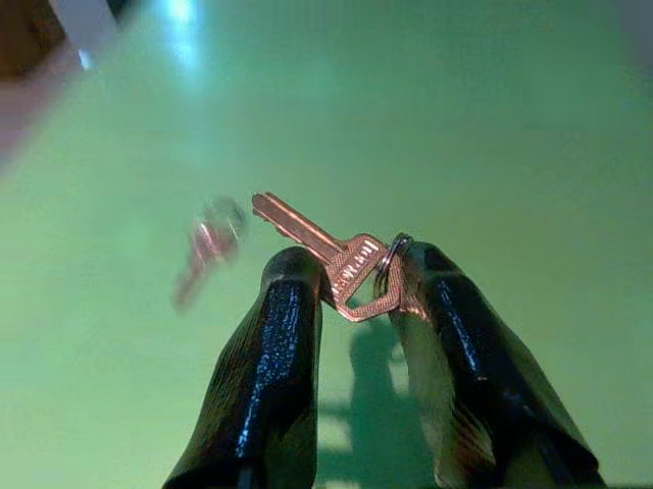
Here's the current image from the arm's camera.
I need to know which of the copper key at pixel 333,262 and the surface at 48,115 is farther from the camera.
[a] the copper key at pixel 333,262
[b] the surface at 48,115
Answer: b
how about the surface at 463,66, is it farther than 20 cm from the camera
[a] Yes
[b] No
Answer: a
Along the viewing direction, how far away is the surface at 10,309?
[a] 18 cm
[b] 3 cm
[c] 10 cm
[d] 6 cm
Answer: a
